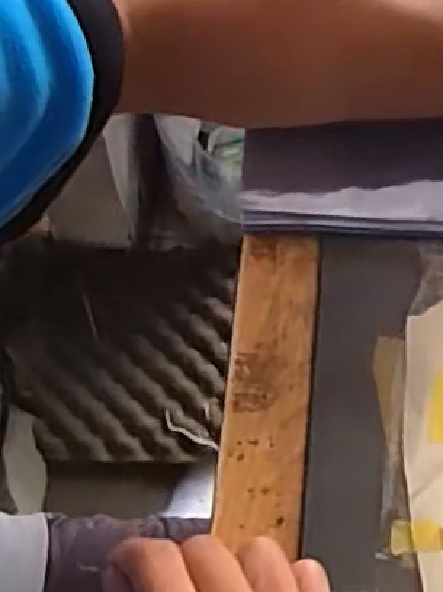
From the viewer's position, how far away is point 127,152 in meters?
1.253

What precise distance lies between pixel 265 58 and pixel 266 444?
0.163 m

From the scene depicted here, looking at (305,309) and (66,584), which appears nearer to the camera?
(305,309)

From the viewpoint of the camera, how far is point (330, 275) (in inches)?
15.14

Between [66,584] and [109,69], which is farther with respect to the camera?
[66,584]

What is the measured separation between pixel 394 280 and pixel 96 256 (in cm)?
100.5

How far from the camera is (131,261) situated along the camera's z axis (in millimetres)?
1343

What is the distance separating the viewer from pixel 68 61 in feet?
1.140

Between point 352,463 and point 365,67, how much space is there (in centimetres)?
16.7

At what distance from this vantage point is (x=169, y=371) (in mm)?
1248

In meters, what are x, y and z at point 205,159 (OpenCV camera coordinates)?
(-0.019, -0.174, 1.148)

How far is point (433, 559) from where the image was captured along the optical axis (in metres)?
0.322

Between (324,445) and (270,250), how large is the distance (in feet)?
0.305

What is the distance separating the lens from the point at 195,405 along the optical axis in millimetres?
1237

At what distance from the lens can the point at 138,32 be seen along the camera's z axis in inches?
14.81

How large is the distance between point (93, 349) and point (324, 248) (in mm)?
913

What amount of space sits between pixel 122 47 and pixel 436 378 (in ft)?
0.614

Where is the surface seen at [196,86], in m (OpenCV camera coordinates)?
(-0.010, -0.090, 0.390)

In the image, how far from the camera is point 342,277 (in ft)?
1.258

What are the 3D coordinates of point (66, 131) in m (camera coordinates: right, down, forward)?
(-0.060, -0.063, 0.347)
